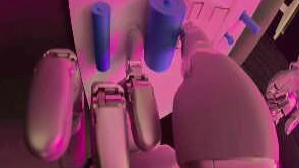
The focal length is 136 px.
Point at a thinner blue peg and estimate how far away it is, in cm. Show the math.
Pixel: (102, 33)
Edge pixels: (100, 1), (100, 71)
Span in the image = 71 - 1 = 70 px
True span ≈ 5.0 cm
Distance from the camera = focal length * true span / span in the image = 136 * 5.0 / 70 = 9.7 cm
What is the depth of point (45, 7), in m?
0.07
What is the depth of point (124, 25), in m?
0.12
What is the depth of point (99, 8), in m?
0.09
